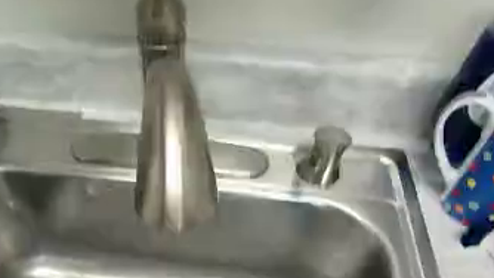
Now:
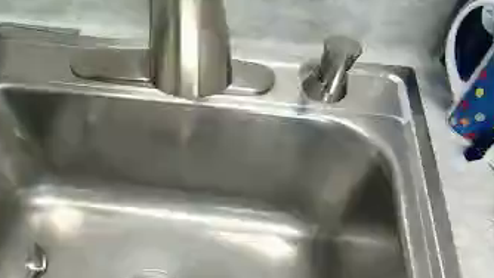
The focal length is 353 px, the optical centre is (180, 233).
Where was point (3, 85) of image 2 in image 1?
[5, 167]
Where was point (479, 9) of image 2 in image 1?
[464, 108]
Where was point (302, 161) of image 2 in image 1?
[298, 240]
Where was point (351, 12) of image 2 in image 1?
[341, 100]
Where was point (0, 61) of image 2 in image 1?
[3, 144]
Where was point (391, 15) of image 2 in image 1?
[379, 103]
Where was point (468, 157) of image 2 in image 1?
[464, 243]
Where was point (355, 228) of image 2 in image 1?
out of view
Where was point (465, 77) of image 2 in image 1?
[455, 165]
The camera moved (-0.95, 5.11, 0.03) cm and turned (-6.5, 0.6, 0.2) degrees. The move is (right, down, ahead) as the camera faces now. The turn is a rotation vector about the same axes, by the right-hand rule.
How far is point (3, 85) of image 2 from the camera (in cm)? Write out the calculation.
Match in image 1: (5, 167)
Lens distortion: small
With the camera's turn undone = (5, 167) rotated by (6.5, -0.6, -0.2) degrees = (-5, 125)
Disparity in y = 125 − 85 = 40 px
Pixels from centre = 125 − 233 = -108 px
Depth = (focal length × move down − pixels from centre × move ahead) / disparity = (353 × 5.11 − (-108) × 0.03) / 40 = (1803.83 − (-3.24)) / 40 = 1807.07 / 40 = 45.2 cm
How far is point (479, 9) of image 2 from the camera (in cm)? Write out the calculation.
Match in image 1: (464, 108)
Lens distortion: too large to triangulate
Depth by eye ≈ 33.5 cm
